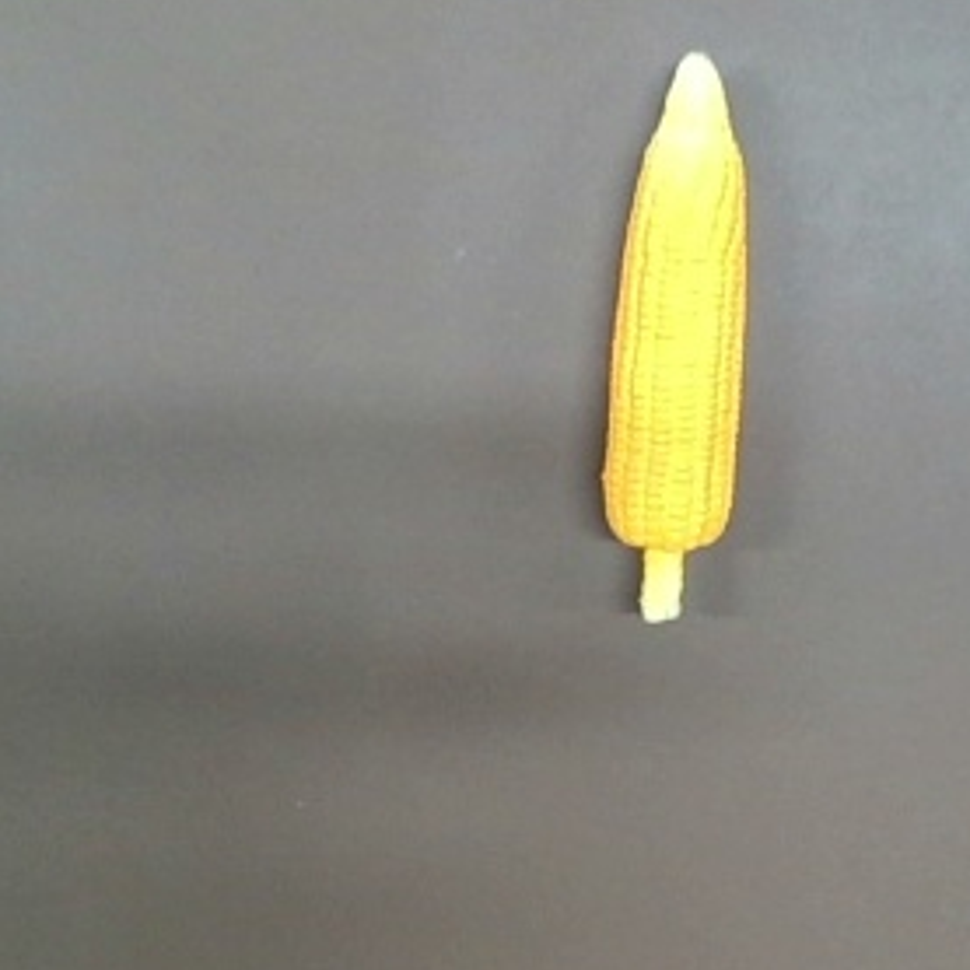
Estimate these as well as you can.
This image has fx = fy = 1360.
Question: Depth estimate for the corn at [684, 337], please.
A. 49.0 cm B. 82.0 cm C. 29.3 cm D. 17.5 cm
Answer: A.

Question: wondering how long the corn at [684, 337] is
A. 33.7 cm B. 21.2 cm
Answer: B.

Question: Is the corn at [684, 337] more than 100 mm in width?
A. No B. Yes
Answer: A.

